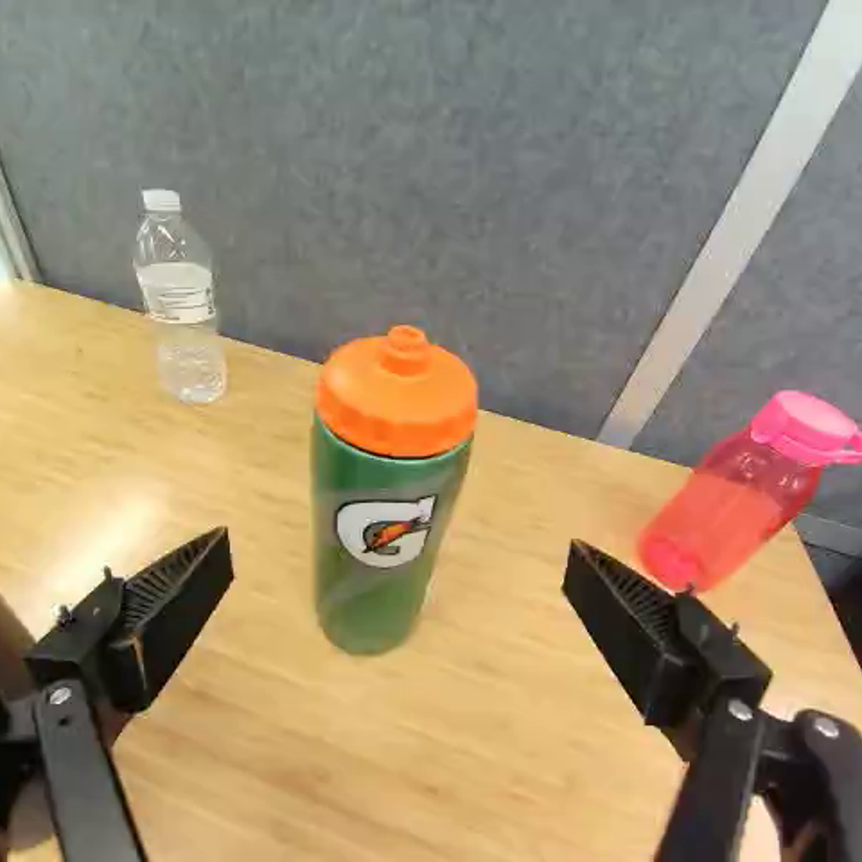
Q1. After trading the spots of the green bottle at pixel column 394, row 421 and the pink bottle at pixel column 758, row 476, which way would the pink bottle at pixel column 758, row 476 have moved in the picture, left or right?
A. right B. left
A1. B. left

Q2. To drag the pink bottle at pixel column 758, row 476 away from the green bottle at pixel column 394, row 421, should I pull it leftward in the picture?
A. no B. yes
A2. A. no

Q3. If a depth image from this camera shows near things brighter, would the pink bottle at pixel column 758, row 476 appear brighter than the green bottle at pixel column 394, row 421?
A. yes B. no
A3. B. no

